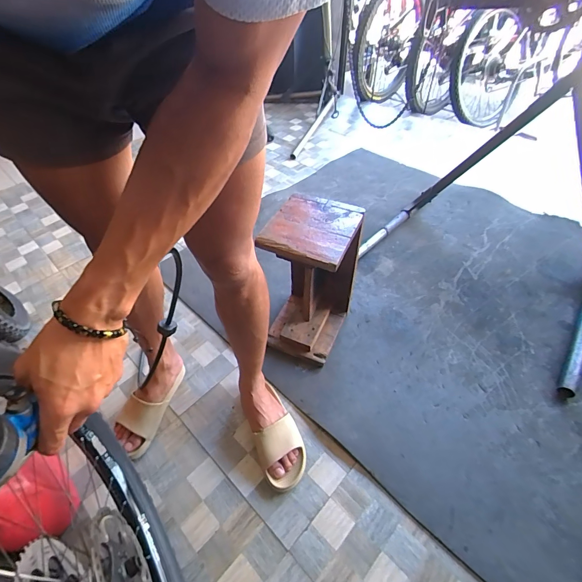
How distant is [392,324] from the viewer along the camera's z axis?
1.13m

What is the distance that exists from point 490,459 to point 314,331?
531 mm

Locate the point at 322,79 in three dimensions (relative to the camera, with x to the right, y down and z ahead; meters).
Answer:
(0.189, -1.305, 2.103)

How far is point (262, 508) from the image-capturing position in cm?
80.4

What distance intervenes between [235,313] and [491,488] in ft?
2.33

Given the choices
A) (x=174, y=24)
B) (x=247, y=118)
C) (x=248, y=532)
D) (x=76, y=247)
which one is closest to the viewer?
(x=247, y=118)

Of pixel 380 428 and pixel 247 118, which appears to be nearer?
pixel 247 118

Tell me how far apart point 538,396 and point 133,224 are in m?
1.09

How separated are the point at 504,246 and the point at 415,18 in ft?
5.68

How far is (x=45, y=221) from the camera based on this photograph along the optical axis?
1539 mm

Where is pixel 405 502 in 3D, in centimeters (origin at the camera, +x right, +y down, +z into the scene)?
(25.5, 47.3, 81.0)

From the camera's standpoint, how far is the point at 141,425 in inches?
34.57

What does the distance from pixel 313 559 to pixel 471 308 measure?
0.85 meters

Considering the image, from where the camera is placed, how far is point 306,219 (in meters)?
0.84

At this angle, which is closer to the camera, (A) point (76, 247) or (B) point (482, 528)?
(B) point (482, 528)

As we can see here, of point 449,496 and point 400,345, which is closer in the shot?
point 449,496

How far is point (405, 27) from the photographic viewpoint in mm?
2192

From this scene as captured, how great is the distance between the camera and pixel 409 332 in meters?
1.12

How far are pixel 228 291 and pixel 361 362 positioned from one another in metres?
0.56

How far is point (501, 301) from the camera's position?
1.22 m

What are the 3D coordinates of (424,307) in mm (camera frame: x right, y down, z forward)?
(442, 51, 1177)

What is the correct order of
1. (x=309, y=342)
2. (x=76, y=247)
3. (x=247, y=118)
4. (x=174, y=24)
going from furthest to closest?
(x=76, y=247) > (x=309, y=342) > (x=174, y=24) > (x=247, y=118)

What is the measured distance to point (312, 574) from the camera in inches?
28.53
